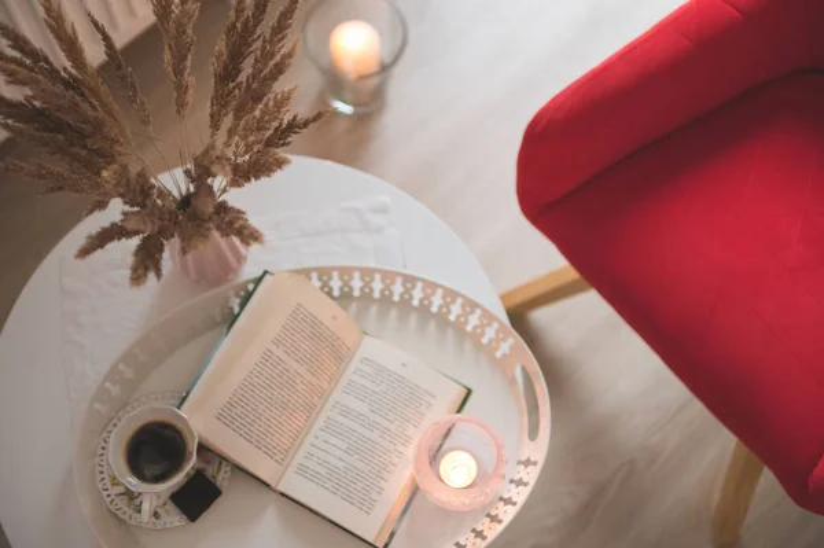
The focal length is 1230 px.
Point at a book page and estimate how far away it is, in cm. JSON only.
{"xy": [272, 374], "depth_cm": 123.9}
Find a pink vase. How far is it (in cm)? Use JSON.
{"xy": [210, 260], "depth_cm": 128.5}
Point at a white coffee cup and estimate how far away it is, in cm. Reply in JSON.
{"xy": [122, 451], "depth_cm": 118.2}
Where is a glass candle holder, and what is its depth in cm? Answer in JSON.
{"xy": [460, 463], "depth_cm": 122.7}
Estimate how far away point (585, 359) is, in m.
1.628
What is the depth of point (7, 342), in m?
1.307
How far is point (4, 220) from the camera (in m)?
1.698
